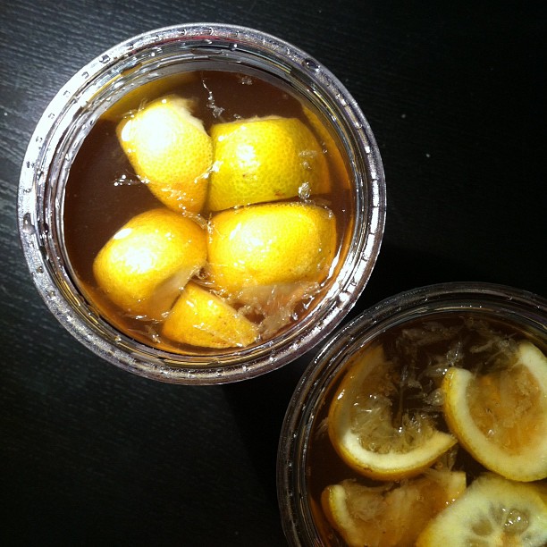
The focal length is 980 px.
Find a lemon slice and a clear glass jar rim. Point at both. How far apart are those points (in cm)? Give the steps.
Lemon slice: at (502, 415), depth ~ 27.9 cm
Clear glass jar rim: at (74, 305), depth ~ 26.8 cm
Difference in the image plane ~ 12.4 cm
Depth difference = 27.9 - 26.8 = 1.1 cm
Straight-line distance = sqrt(difference in the image plane**2 + depth difference**2) = sqrt(12.4**2 + 1.1**2) = 12.4 cm
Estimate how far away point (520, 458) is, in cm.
27.6
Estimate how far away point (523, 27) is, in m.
0.301
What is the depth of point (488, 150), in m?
0.302
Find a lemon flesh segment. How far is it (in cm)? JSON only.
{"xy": [376, 424], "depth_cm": 27.9}
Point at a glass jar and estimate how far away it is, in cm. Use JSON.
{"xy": [128, 78], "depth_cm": 27.3}
